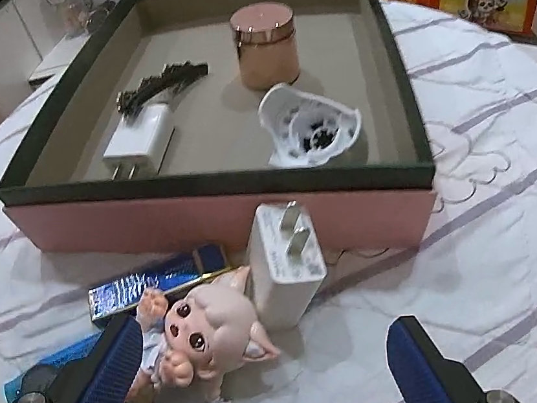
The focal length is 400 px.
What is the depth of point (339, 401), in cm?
16.1
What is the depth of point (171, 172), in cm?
25.6
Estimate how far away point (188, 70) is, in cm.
30.6
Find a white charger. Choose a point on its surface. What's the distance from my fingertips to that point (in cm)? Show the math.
Where the fingertips would meet: pixel (266, 329), depth ≈ 12.9 cm
White charger: pixel (286, 259), depth ≈ 16.0 cm
Forward = object depth − fingertip depth = 16.0 − 12.9 = 3.1 cm
Right of the fingertips ≈ 0.8 cm
Down from the fingertips ≈ -2.0 cm
Total distance = √(forward² + right² + down²) = √(3.1² + 0.8² + (-2.0)²) = 3.8 cm
